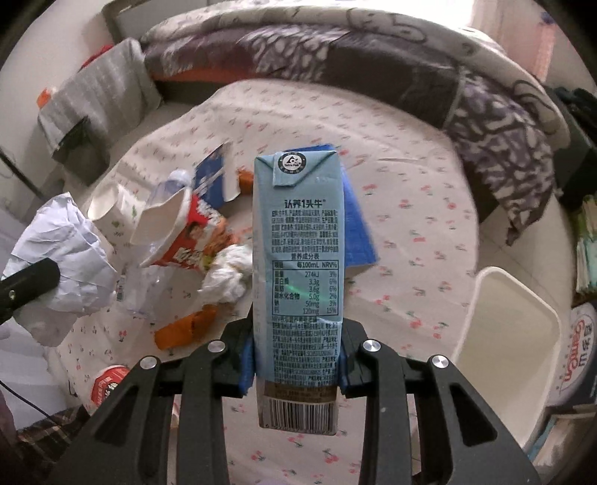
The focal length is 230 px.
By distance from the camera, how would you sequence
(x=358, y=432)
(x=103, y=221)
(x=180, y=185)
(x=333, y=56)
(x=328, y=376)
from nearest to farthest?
(x=328, y=376) → (x=358, y=432) → (x=103, y=221) → (x=180, y=185) → (x=333, y=56)

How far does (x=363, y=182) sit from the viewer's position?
24.6 cm

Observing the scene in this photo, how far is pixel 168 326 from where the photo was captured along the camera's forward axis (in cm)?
18.6

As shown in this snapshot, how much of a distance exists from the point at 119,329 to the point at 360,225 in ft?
0.934

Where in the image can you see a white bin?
[511,347]

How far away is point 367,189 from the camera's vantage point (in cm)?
24.2

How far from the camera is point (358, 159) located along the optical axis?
0.846 feet

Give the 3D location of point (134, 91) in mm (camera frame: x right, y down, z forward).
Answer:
(-828, -812, 768)

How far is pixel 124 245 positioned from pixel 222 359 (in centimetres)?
22.7

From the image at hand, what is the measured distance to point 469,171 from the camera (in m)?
0.320

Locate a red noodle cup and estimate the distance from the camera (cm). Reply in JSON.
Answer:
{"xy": [183, 231], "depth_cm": 16.1}

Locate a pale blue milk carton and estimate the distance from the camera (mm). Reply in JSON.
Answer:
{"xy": [299, 261], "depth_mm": 79}

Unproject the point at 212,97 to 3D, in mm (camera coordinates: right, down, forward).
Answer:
(-171, -316, 391)

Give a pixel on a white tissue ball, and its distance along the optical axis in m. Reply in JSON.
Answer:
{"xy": [228, 280], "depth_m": 0.180}

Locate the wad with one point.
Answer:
(67, 269)

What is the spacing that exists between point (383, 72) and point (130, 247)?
0.484 meters

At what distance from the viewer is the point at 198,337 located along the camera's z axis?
18.7 cm

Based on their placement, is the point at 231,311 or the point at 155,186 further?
the point at 155,186

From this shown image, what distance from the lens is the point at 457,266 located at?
192 millimetres

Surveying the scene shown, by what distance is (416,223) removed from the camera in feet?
0.716

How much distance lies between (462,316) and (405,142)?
235mm

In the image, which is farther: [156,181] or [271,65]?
[271,65]
